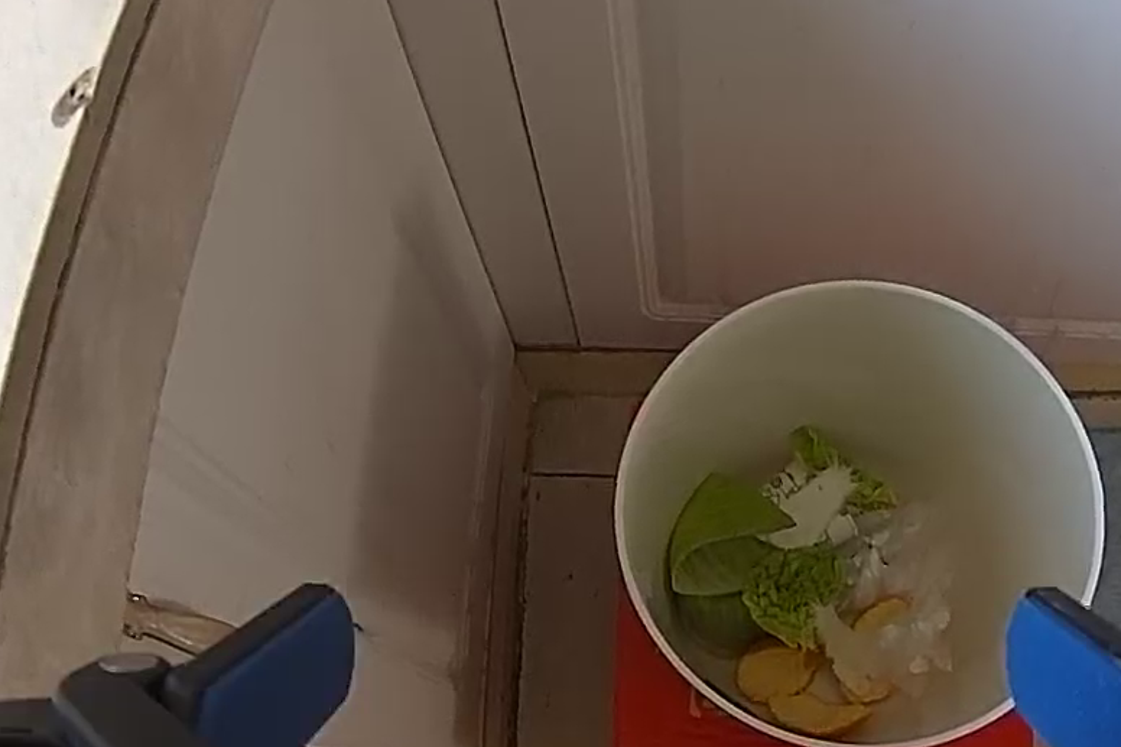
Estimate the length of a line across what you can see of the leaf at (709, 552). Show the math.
Real size ≈ 8.3 cm
Edge pixels: (680, 593), (755, 489)
Size in pixels = √((755 − 680)² + (593 − 489)²) = 128 px
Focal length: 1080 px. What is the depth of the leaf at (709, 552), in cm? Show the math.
Distance from the camera = focal length × real size ÷ size in pixels = 1080 × 8.3 ÷ 128 = 70.0 cm
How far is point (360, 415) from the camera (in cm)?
54.5
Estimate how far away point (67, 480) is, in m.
0.176
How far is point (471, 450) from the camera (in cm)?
79.7
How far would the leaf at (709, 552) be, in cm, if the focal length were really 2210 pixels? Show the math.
Distance from the camera = focal length × real size ÷ size in pixels = 2210 × 8.3 ÷ 128 = 143.3 cm
